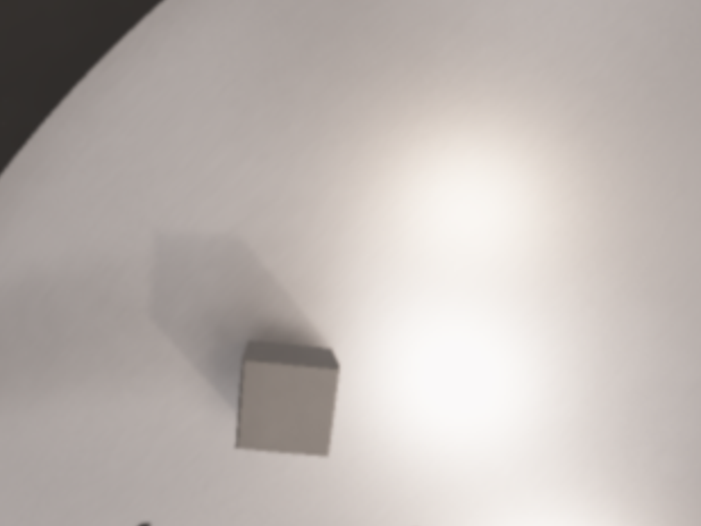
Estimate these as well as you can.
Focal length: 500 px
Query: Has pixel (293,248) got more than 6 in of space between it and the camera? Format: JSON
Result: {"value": true}
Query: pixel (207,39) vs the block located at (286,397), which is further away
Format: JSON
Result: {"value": "pixel (207,39)"}
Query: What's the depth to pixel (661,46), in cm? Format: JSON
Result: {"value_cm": 27.3}
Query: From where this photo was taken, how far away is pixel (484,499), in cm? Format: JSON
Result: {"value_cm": 26.4}
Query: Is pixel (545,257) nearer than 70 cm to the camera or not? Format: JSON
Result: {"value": true}
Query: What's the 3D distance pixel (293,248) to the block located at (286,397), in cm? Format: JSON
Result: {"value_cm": 7.6}
